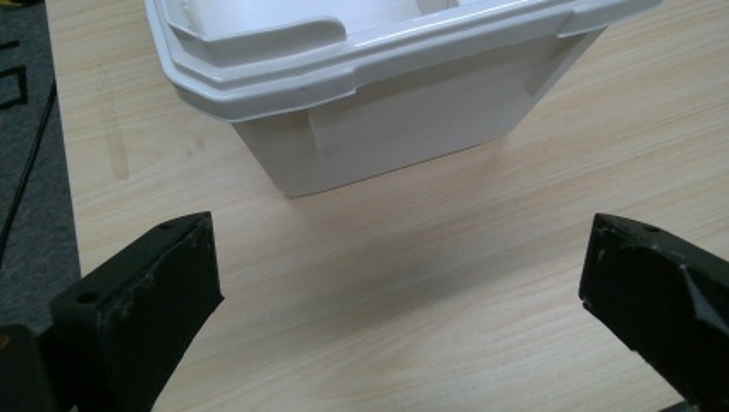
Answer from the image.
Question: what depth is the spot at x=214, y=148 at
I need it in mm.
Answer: 240 millimeters

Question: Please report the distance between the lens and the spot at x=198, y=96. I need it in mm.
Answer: 105 millimeters

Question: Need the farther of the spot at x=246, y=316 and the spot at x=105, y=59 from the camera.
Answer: the spot at x=105, y=59

